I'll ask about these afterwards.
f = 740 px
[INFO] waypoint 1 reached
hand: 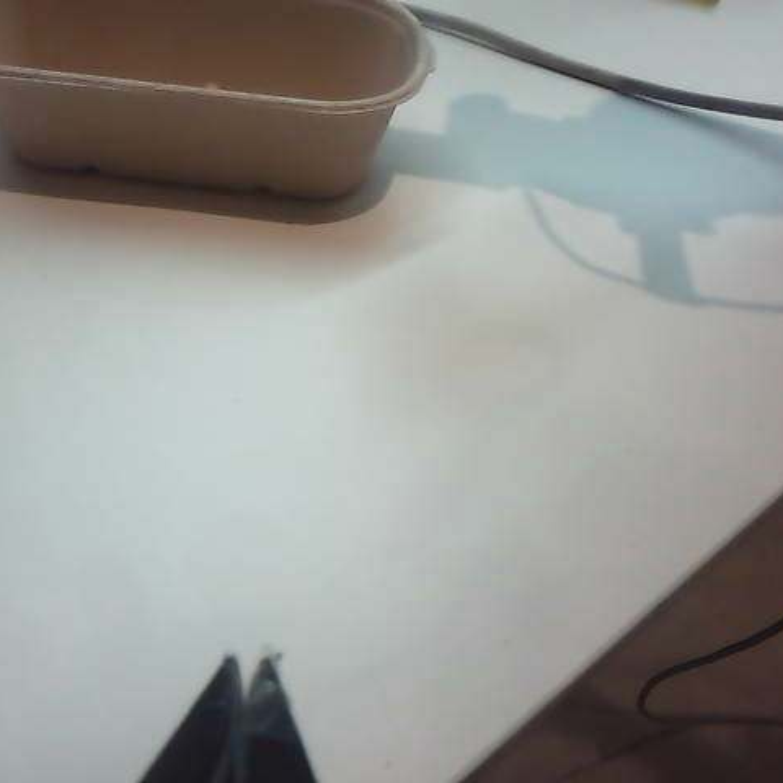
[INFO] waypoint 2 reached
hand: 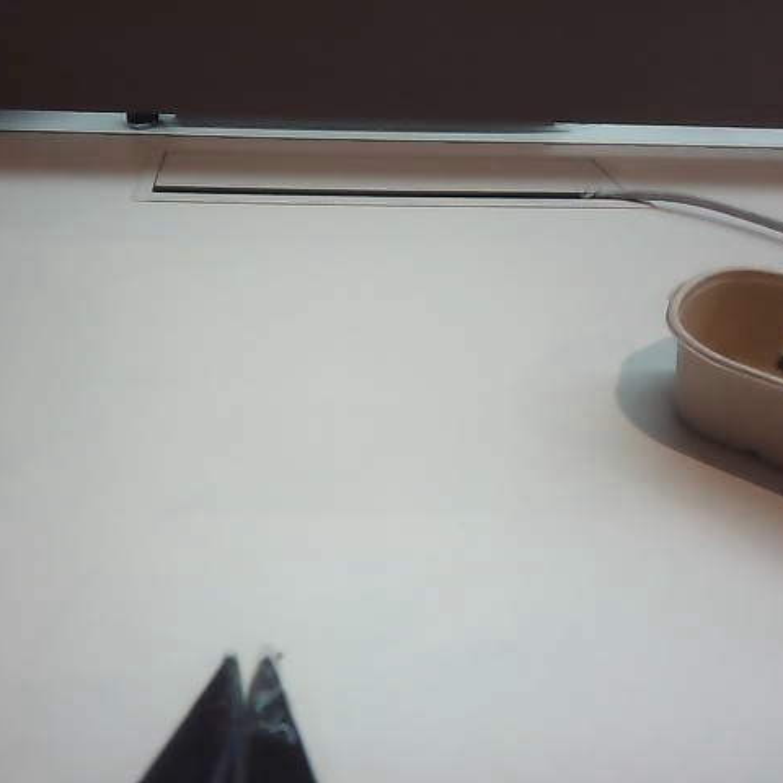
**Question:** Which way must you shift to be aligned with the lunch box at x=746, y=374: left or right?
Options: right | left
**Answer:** right

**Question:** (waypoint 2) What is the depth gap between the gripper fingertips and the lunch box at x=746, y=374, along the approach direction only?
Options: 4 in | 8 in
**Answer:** 8 in

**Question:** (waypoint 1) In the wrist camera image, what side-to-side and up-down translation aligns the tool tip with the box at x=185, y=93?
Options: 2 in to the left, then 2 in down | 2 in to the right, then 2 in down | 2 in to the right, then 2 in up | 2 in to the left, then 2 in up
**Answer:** 2 in to the left, then 2 in up

